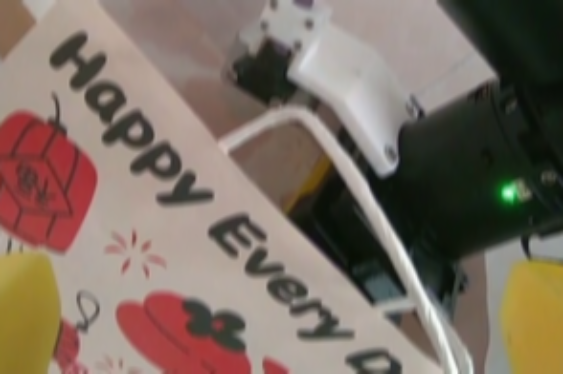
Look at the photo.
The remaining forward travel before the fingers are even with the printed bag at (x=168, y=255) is 3.4 in.
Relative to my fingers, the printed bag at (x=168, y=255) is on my left.
